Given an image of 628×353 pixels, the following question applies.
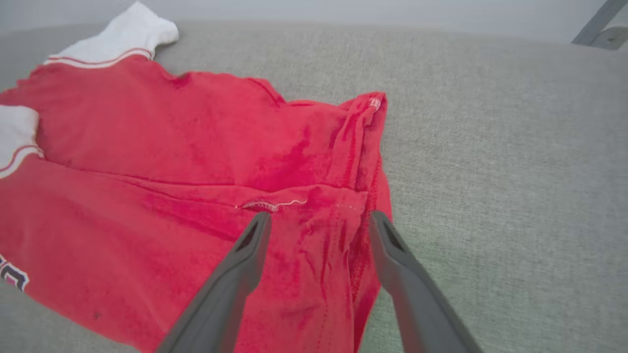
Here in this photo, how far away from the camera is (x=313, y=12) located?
394 mm

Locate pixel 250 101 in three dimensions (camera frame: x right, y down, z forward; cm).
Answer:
(-4.8, -5.6, 18.5)

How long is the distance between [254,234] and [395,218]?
3.99 inches

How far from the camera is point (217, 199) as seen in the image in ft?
0.51

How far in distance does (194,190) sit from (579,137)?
0.28 metres

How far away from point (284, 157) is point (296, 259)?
67 mm

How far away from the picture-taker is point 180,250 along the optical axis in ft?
0.49

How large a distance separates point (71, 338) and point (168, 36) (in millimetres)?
295

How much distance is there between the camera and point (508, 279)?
0.450 ft

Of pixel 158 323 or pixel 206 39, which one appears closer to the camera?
pixel 158 323

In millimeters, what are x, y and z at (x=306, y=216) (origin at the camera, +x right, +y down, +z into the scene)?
(-4, 25, 147)

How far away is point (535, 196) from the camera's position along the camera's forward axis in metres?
0.15

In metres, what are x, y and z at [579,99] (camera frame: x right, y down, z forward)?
(0.215, -0.061, 0.183)

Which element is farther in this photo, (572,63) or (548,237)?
(572,63)

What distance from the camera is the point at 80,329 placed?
0.16m

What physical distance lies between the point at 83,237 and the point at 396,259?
20.1 centimetres

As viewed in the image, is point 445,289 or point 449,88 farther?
point 449,88

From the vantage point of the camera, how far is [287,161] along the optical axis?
0.17m

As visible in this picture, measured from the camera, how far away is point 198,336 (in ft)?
0.18

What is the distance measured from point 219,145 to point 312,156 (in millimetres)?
70

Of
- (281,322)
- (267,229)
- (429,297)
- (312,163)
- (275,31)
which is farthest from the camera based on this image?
(275,31)

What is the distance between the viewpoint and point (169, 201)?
0.16 meters

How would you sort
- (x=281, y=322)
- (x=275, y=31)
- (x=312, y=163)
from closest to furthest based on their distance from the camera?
1. (x=281, y=322)
2. (x=312, y=163)
3. (x=275, y=31)
